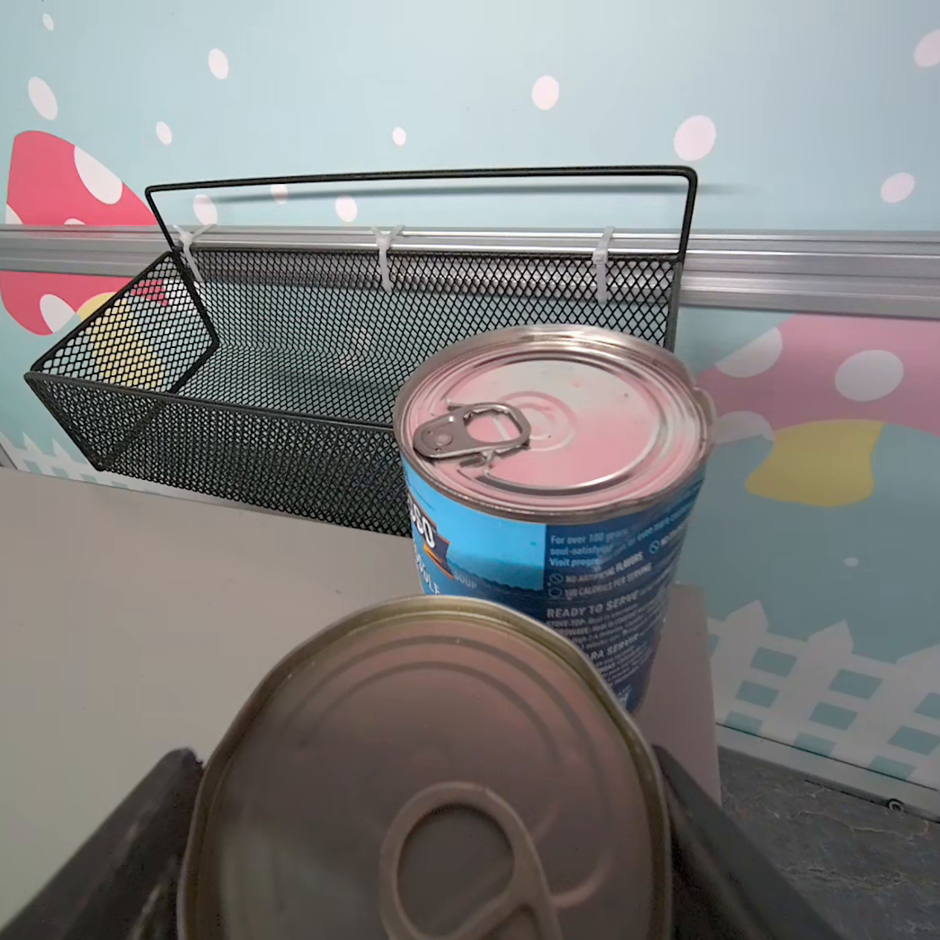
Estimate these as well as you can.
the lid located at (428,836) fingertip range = 0.6 in.
